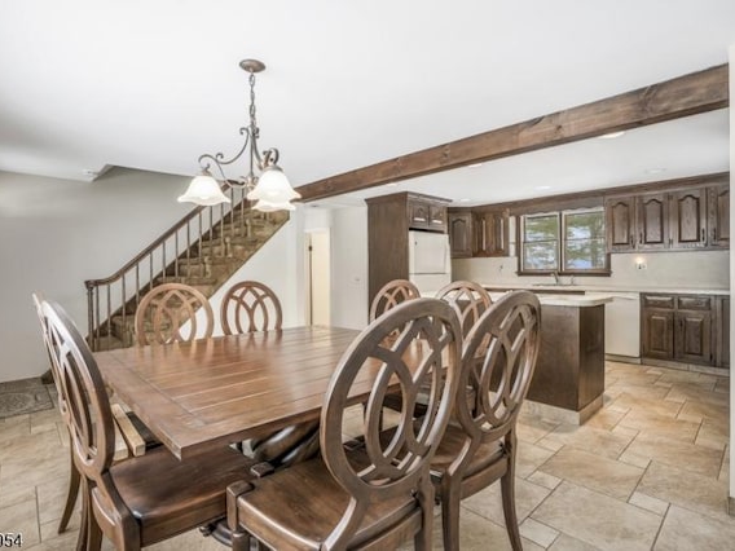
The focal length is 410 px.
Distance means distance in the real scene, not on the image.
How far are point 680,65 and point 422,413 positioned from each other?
2203mm

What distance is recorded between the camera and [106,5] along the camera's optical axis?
1577 millimetres

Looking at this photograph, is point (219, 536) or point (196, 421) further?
point (219, 536)

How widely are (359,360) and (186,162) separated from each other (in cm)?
355

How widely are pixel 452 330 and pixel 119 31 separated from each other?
1.86 m

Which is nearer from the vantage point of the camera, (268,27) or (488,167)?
(268,27)

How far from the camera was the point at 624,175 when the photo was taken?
14.8ft

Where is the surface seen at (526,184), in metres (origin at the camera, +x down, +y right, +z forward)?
(-1.10, 1.91, 4.94)

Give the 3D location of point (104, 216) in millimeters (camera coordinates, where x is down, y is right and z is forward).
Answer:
(-686, -3070, 4794)

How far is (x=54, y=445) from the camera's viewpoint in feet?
8.97

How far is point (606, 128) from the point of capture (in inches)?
98.1

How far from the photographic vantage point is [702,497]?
6.92ft

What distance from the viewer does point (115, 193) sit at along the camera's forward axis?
16.0 ft

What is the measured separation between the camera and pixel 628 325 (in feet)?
16.1

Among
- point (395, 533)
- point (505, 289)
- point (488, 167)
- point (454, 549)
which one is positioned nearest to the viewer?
point (395, 533)

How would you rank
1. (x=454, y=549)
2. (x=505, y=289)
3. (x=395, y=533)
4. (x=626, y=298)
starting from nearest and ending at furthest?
(x=395, y=533), (x=454, y=549), (x=626, y=298), (x=505, y=289)

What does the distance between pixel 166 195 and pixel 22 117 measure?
262cm

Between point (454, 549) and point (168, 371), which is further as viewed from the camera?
point (168, 371)

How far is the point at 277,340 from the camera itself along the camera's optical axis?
8.13 ft

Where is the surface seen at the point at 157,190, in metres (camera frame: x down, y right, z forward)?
(-1.07, -2.65, 5.19)

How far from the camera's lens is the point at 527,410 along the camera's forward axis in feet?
11.1

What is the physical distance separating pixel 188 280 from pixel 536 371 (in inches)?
148

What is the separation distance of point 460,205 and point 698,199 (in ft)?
9.49
